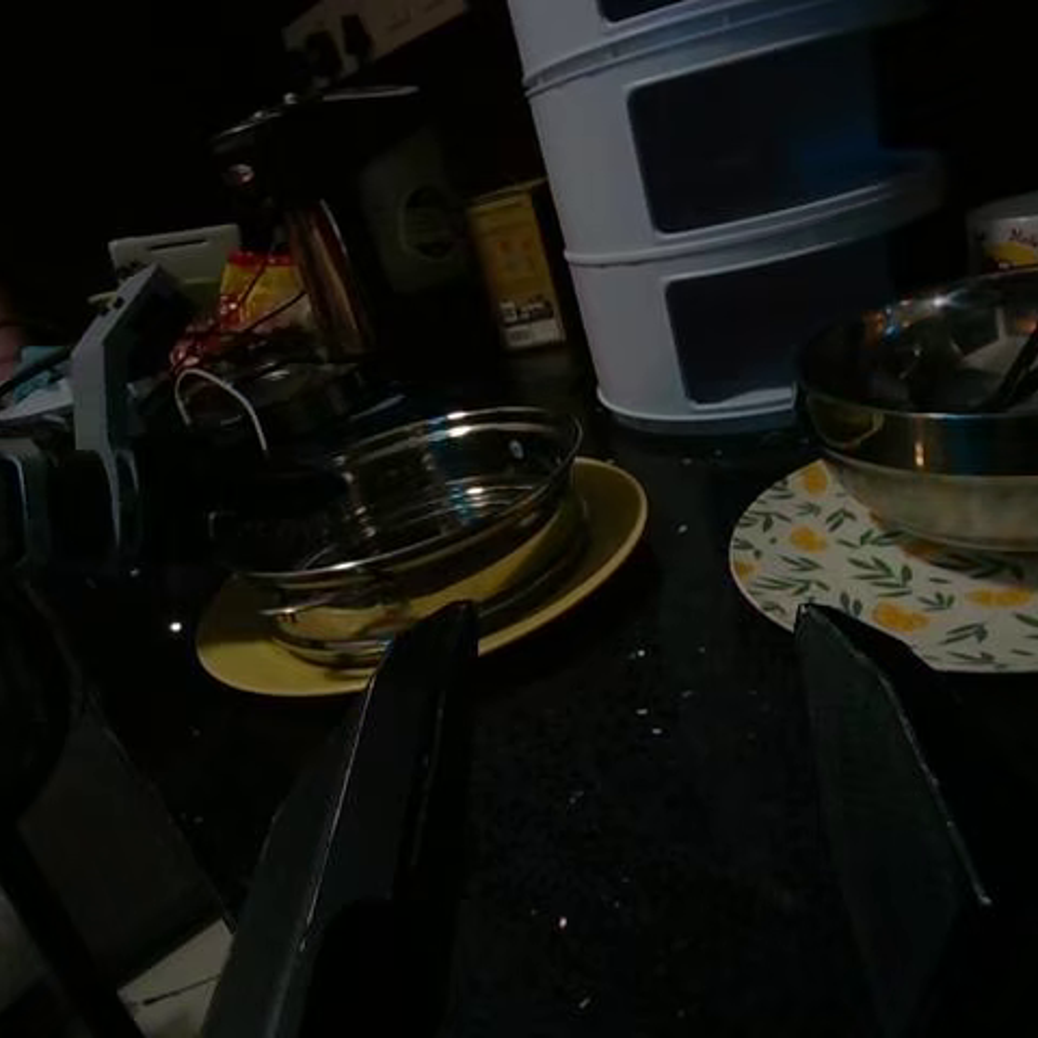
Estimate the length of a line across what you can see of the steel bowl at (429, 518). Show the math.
Physical span ≈ 14.2 cm
Endpoints: (243, 576), (570, 475)
Span in the image = √((570 - 243)² + (576 - 475)²) = 342 px
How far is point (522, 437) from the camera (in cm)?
42.8
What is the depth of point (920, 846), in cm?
7.5
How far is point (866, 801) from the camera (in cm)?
8.7
